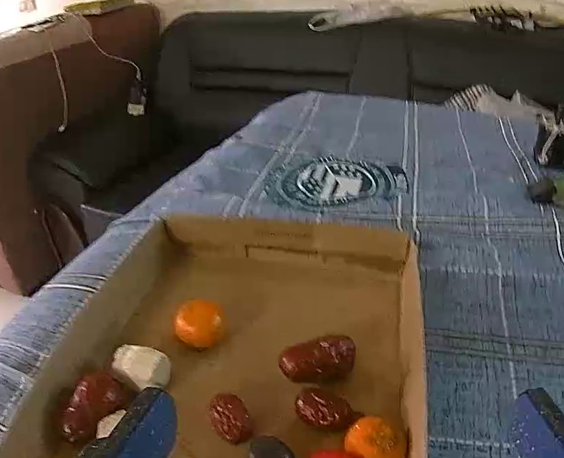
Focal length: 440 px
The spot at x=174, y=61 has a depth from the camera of 1589 mm.
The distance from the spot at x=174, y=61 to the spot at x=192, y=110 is 234 mm.
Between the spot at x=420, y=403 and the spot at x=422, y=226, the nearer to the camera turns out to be the spot at x=420, y=403.
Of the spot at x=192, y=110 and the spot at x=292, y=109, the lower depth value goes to the spot at x=292, y=109.
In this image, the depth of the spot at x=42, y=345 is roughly 278 mm.
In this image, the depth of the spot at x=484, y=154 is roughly 543 mm.
